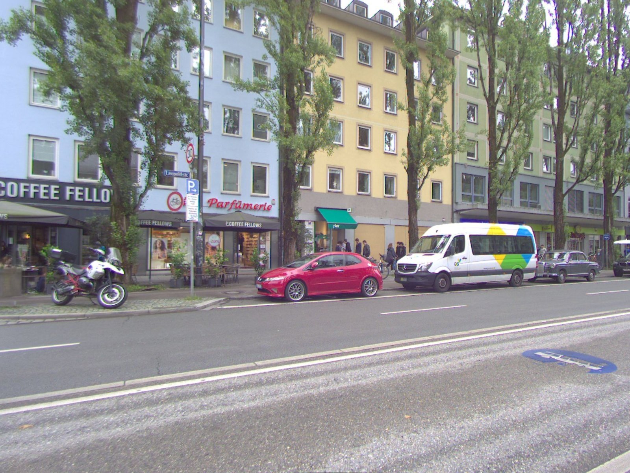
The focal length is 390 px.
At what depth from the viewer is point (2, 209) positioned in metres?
12.5

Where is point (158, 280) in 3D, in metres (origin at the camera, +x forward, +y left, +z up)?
(16.14, 6.33, -1.71)

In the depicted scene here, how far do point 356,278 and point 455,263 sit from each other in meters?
4.34

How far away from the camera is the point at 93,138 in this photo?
12.3 meters

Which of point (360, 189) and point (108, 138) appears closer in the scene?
point (108, 138)

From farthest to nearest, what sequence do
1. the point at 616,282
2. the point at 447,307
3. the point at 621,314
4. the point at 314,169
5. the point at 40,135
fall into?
1. the point at 314,169
2. the point at 40,135
3. the point at 616,282
4. the point at 447,307
5. the point at 621,314

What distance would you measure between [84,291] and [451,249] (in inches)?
451

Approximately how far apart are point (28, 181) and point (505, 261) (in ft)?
68.4

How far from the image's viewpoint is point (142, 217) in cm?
1513

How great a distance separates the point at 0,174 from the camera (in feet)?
57.4

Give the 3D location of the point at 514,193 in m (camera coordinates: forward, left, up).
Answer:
(33.12, -17.51, 3.65)

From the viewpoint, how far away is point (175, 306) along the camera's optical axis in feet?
31.8

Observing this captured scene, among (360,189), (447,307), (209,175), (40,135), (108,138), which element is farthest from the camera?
(360,189)

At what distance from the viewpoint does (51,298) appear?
9.97 m

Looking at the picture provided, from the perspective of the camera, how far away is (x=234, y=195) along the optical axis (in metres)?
22.2

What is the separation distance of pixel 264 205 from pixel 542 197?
27291mm

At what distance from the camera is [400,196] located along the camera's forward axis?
27582 mm

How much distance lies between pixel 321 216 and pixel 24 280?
15282mm

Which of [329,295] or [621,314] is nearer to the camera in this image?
[621,314]

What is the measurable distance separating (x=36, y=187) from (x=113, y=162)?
6.75 m

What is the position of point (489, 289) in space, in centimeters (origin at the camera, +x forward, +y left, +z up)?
(1336, -617, -182)

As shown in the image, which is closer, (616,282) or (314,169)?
(616,282)

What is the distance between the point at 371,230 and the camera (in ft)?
86.3
